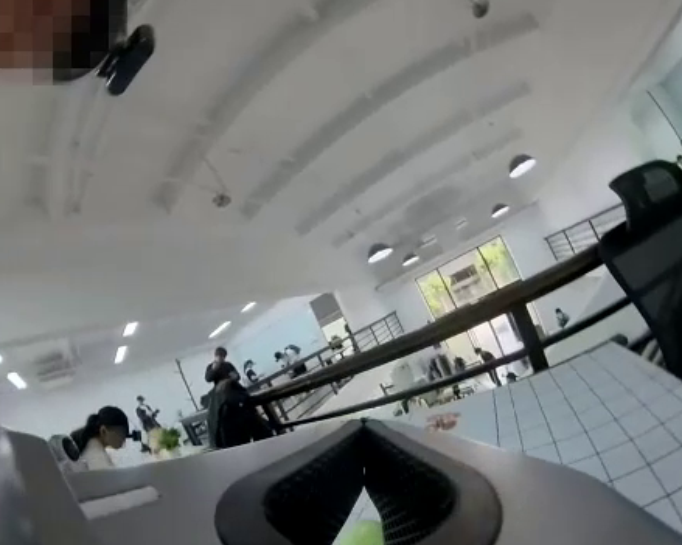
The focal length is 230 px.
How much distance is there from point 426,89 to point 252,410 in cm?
405.1

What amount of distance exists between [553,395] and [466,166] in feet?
16.917

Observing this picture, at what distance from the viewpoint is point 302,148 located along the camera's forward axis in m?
3.130

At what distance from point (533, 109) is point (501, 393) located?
16.821ft

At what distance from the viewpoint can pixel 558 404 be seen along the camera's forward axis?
1.187 ft

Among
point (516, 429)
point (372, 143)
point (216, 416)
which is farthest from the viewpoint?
point (372, 143)

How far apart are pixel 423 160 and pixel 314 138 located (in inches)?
82.84

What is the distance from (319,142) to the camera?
3110 mm

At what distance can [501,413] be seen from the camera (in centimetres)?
46.7

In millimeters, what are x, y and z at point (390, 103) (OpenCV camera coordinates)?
(599, -2249, 2755)

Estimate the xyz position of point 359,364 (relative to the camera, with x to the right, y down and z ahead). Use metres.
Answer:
(0.074, 0.383, 0.931)

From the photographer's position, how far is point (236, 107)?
2.094 metres

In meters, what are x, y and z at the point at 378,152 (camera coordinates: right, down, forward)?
(0.581, -1.993, 3.700)

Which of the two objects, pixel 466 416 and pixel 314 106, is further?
pixel 314 106

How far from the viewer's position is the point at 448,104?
3.063 metres

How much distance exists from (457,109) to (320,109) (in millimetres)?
2208

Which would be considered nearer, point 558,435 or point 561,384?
point 558,435

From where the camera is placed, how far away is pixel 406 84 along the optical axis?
258.8 cm

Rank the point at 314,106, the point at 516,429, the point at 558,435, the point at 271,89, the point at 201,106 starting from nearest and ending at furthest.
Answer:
the point at 558,435, the point at 516,429, the point at 201,106, the point at 271,89, the point at 314,106

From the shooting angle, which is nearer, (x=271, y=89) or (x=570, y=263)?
(x=570, y=263)

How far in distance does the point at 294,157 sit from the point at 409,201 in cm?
286.8

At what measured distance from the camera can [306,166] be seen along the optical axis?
3.354 m

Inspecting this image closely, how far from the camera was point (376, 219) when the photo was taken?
528.6 cm
